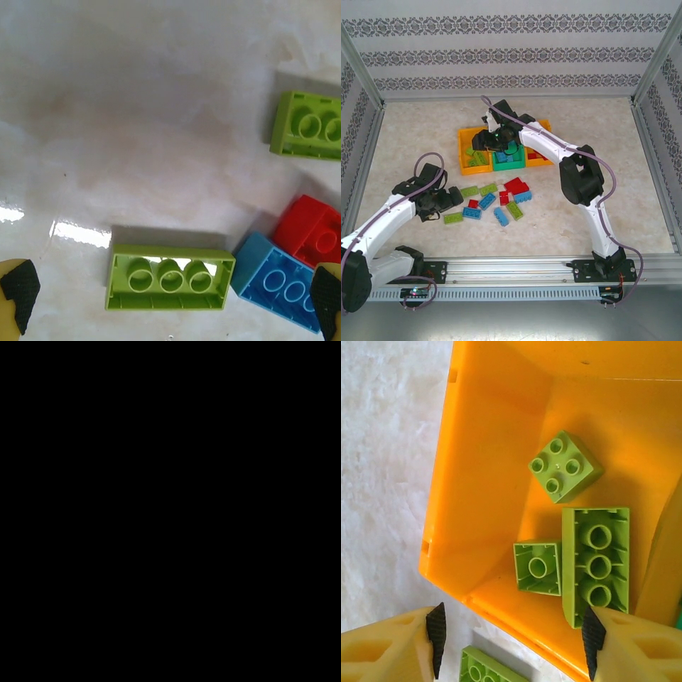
- What's the depth of the lime green rectangular plastic brick near column 170, row 277 in this frame?
- 14.6 centimetres
- Quick one: lateral offset from the jaws to the blue studded plastic brick near column 278, row 280?
- right 5.6 centimetres
- If the end effector travels 5 centimetres straight along where it's pointed, does it stop short of the blue studded plastic brick near column 278, row 280?
- no
- What translation, sideways and vertical only, points the jaws at the lime green rectangular plastic brick near column 170, row 277?
- left 0.1 centimetres and down 4.2 centimetres
